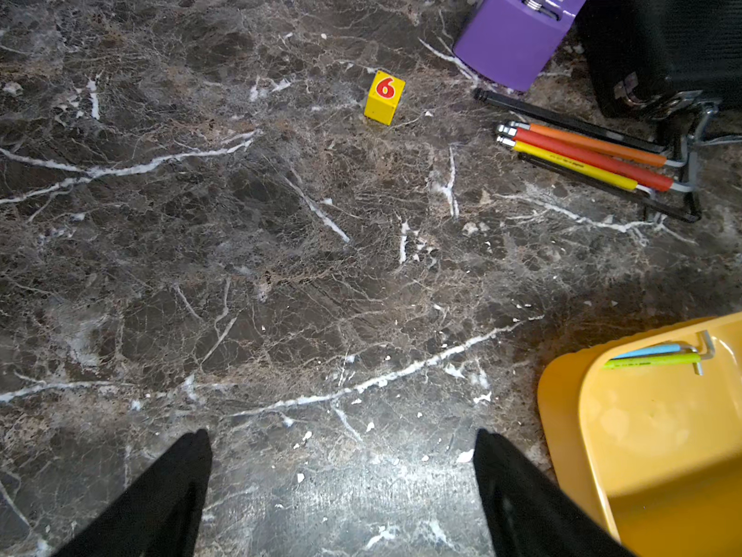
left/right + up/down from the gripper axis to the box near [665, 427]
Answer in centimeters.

right by 29.9, then down by 16.8

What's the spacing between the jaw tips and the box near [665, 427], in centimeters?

37.0

